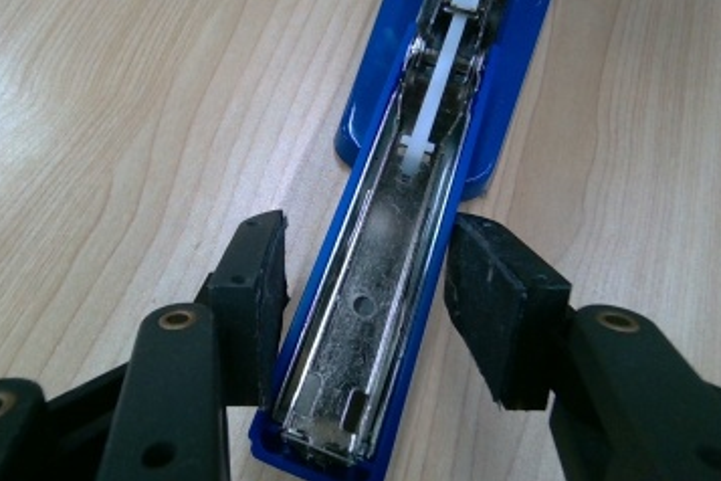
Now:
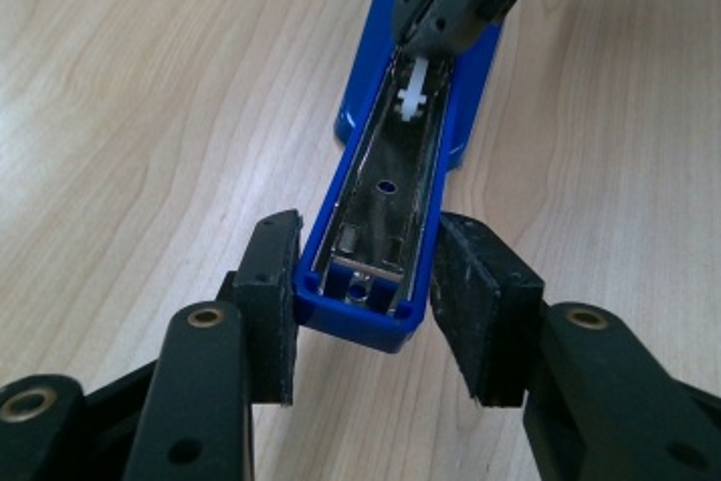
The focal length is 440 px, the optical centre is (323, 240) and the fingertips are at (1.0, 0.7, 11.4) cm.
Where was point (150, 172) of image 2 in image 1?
[114, 189]
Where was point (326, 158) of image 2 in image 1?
[320, 173]
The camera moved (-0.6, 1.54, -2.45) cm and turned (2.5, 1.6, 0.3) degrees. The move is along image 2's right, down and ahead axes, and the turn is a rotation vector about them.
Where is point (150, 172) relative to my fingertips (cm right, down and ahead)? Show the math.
Same point in image 1: (114, 189)
Lens distortion: small
With the camera's turn undone = (114, 189) rotated by (-2.5, -1.6, -0.3) degrees = (99, 209)
Shift in x = 99 − 150 = -51 px
Pixels from centre = 99 − 323 = -224 px
Depth = (focal length × move right − pixels from centre × move ahead) ÷ shift = (440 × (-0.6) − (-224) × (-2.45)) ÷ (-51) = (-264 − 548.8) ÷ (-51) = -812.8 ÷ (-51) = 15.9 cm
Right of the camera = (x − centre x) × depth ÷ focal length = (150 − 323) × 15.9 ÷ 440 = -6.3 cm
Down from the camera = (y − centre y) × depth ÷ focal length = (172 − 240) × 15.9 ÷ 440 = -2.5 cm
From the fingertips = (right, down, depth) − fingertips = (-6.3, -2.5, 15.9) − (1.0, 0.7, 11.4) = (-7.3, -3.2, 4.5) cm
Between the fingers? no
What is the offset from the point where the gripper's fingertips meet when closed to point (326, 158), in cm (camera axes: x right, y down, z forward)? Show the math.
Same point in image 1: (320, 173)
Lens distortion: small
With the camera's turn undone = (320, 173) rotated by (-2.5, -1.6, -0.3) degrees = (307, 193)
Shift in y = 193 − 158 = 35 px
Pixels from centre = 193 − 240 = -47 px
Depth = (focal length × move down − pixels from centre × move ahead) ÷ shift = (440 × 1.54 − (-47) × (-2.45)) ÷ 35 = (677.6 − 115.15) ÷ 35 = 562.45 ÷ 35 = 16.1 cm
Right of the camera = (x − centre x) × depth ÷ focal length = (326 − 323) × 16.1 ÷ 440 = 0.1 cm
Down from the camera = (y − centre y) × depth ÷ focal length = (158 − 240) × 16.1 ÷ 440 = -3.0 cm
From the fingertips = (right, down, depth) − fingertips = (0.1, -3.0, 16.1) − (1.0, 0.7, 11.4) = (-0.9, -3.7, 4.7) cm
Between the fingers? no
